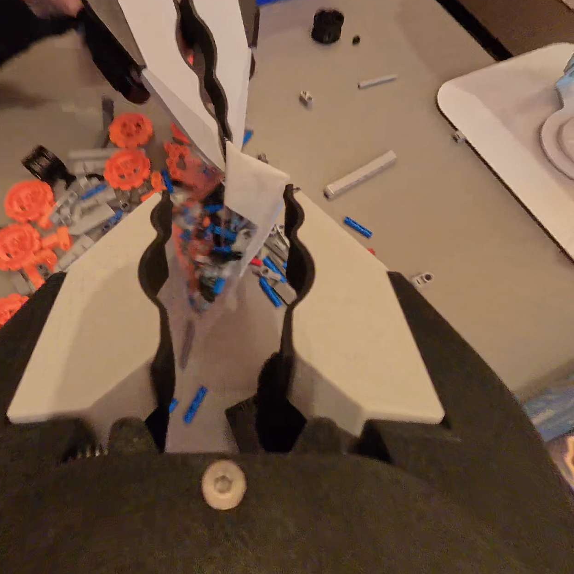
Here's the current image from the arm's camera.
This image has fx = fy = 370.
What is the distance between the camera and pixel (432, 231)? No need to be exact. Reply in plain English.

Roughly 12 inches from the viewpoint.

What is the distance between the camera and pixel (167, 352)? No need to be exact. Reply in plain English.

Roughly 3 inches from the viewpoint.

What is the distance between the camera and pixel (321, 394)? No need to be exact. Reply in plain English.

Roughly 3 inches from the viewpoint.

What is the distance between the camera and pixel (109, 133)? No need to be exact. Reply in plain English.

Roughly 12 inches from the viewpoint.

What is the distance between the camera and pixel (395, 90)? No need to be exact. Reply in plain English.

Roughly 14 inches from the viewpoint.

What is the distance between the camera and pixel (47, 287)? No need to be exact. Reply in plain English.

Roughly 3 inches from the viewpoint.

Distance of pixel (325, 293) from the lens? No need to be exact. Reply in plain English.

Approximately 4 inches.

